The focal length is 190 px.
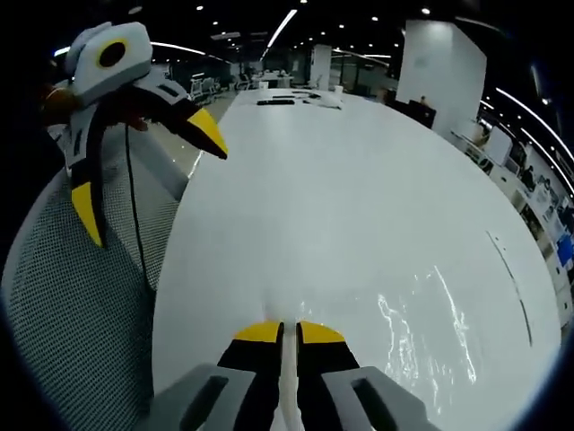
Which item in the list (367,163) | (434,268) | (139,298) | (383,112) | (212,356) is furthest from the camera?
(383,112)

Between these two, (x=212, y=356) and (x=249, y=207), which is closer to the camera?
(x=212, y=356)

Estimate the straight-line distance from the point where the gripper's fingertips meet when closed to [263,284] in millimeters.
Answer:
59

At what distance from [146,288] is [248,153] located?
0.299 m

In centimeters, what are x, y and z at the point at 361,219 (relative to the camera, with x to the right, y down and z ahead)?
(9.9, -1.3, 23.9)

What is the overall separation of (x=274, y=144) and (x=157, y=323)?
15.35 inches

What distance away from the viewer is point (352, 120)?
1.970 feet

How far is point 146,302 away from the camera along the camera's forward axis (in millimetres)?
151

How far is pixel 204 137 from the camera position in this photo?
0.137 metres

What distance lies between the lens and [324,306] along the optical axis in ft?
0.528

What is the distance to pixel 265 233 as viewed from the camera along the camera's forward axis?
216mm

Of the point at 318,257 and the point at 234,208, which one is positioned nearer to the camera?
the point at 318,257

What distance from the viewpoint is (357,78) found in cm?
371.3

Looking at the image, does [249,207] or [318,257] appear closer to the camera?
[318,257]

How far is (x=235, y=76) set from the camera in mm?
3698

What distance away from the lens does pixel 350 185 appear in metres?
0.291

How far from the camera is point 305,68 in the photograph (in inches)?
149.37

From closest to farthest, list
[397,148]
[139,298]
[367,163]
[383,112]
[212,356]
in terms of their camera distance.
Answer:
[212,356], [139,298], [367,163], [397,148], [383,112]

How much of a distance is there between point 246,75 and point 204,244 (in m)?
5.373

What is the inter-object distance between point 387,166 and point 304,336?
0.391m

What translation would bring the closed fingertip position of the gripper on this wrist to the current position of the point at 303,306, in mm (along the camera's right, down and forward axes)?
(3, 15, 33)

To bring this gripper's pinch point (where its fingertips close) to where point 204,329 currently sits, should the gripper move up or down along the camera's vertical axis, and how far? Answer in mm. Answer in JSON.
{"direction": "down", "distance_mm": 33}

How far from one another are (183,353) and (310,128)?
55.1 centimetres

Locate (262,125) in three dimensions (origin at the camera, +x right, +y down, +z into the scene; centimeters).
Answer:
(-7.4, -30.2, 48.9)

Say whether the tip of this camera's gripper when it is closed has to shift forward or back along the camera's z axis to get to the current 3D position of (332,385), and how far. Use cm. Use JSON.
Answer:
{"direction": "back", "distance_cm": 8.2}

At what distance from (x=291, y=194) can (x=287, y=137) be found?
0.229 meters

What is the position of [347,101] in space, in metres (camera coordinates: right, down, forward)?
(0.386, -0.822, 0.979)
